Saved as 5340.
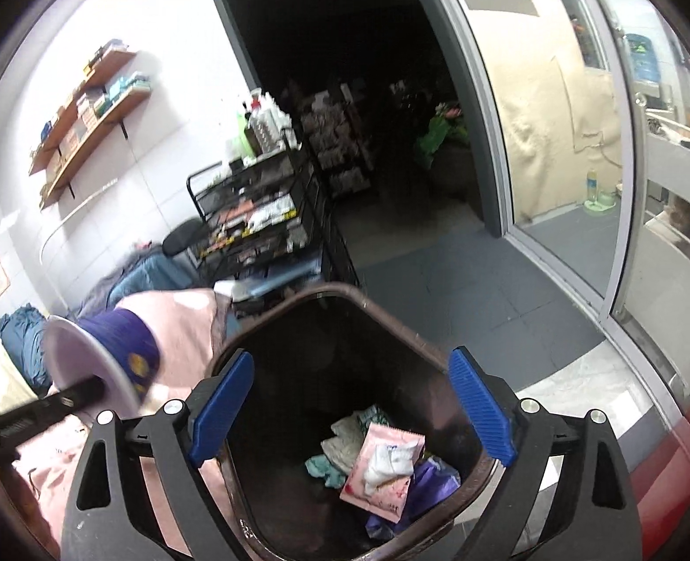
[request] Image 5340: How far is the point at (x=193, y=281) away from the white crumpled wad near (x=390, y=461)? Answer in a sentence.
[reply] The distance is about 138.3 centimeters.
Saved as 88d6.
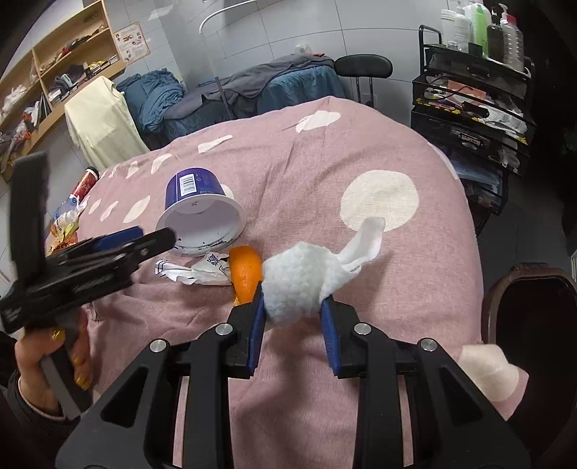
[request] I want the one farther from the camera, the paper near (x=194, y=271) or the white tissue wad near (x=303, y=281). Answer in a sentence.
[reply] I think the paper.
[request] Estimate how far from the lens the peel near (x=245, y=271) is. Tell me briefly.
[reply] Close to 19.7 centimeters.
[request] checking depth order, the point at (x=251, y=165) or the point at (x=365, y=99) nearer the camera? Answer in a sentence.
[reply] I'd say the point at (x=251, y=165).
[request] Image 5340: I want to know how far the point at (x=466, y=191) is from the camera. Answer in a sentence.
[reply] That's 192.0 centimeters.
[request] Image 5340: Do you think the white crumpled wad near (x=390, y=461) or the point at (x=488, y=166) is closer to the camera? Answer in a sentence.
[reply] The white crumpled wad near (x=390, y=461) is closer to the camera.
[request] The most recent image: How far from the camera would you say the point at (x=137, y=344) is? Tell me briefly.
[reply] Maybe 13.7 centimeters.
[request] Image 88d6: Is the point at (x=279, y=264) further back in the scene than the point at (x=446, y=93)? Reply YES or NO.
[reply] NO
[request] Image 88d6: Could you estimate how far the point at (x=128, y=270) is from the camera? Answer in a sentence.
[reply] I'd estimate 11.0 centimeters.
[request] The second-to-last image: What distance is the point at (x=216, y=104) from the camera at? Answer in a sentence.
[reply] I'd estimate 96.0 centimeters.
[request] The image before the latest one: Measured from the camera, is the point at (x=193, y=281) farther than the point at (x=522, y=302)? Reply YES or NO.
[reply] YES
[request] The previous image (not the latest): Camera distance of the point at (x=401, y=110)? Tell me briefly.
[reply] 238.0 centimeters.
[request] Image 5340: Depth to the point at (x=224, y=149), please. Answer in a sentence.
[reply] The point at (x=224, y=149) sits about 78.9 centimeters away.
